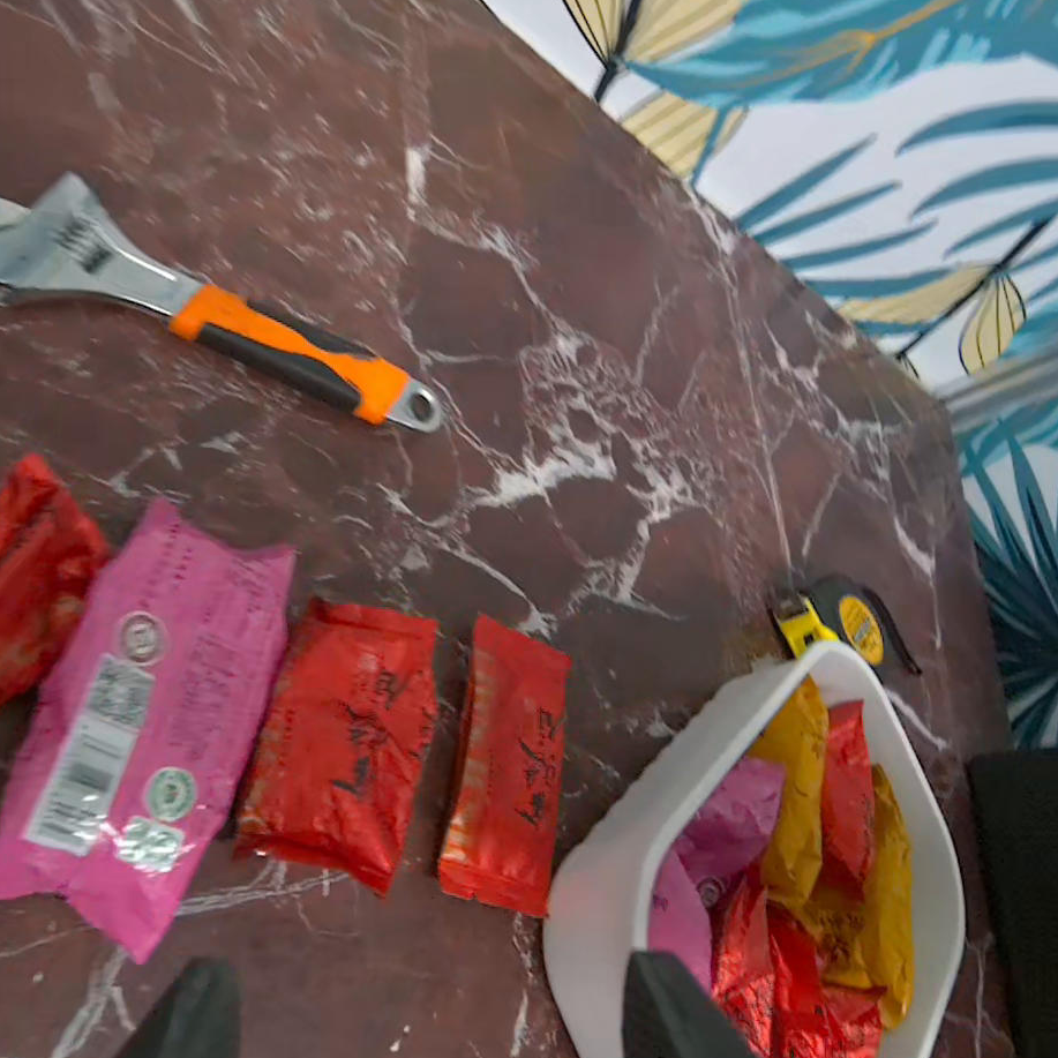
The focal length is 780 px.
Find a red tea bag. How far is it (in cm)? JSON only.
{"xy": [351, 719], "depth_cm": 26.4}
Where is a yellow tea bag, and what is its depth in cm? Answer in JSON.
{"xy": [789, 743], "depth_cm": 37.2}
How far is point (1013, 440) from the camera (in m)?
0.789
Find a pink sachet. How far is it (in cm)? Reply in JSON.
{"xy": [127, 767], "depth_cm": 21.9}
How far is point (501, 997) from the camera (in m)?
0.305
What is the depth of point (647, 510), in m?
0.446
